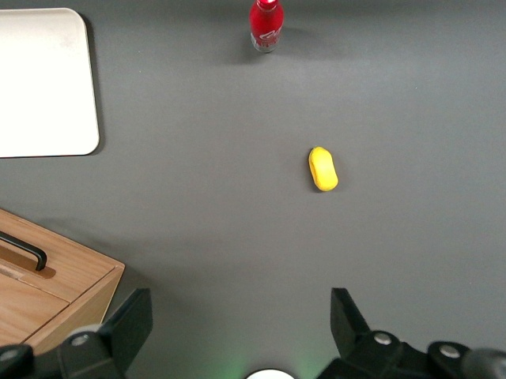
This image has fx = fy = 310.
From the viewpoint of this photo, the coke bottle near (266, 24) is 0.430 meters away.
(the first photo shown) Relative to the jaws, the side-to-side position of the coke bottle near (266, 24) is 0.023 meters right.
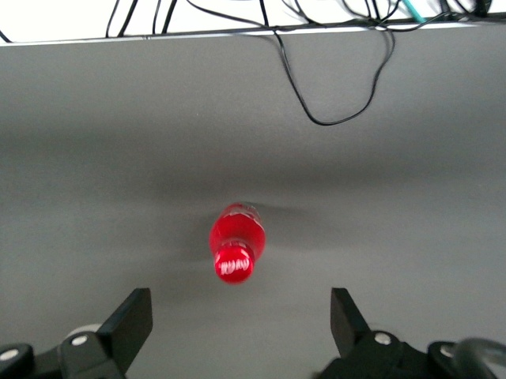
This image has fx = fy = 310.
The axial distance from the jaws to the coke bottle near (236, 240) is 0.079 meters.
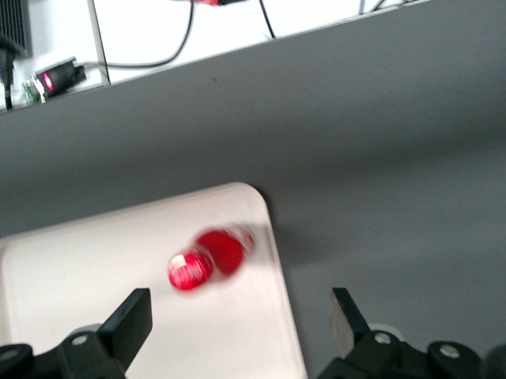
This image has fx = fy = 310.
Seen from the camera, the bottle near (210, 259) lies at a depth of 0.244 meters.
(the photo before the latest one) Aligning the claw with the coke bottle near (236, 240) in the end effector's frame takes 0.006 meters left and 0.005 meters up.
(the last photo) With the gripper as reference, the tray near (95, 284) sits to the left.
